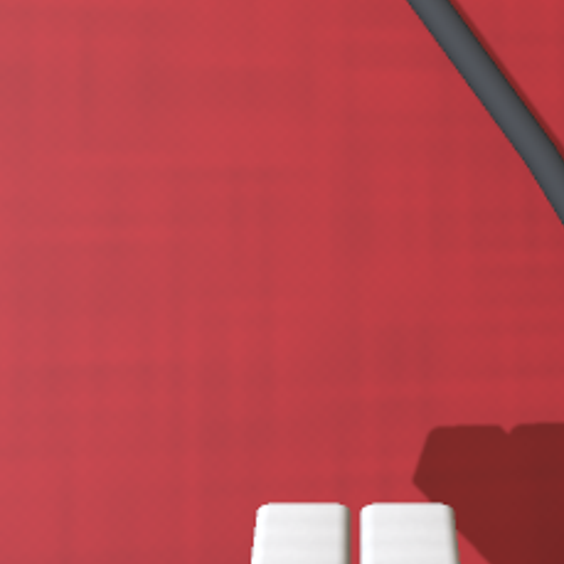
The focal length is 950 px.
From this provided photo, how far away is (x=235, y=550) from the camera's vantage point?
0.142m

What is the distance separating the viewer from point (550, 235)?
0.145m

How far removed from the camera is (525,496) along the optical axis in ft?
0.477

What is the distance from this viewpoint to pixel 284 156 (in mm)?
142

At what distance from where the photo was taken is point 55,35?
14.0 centimetres

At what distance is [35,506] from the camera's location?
14.0cm
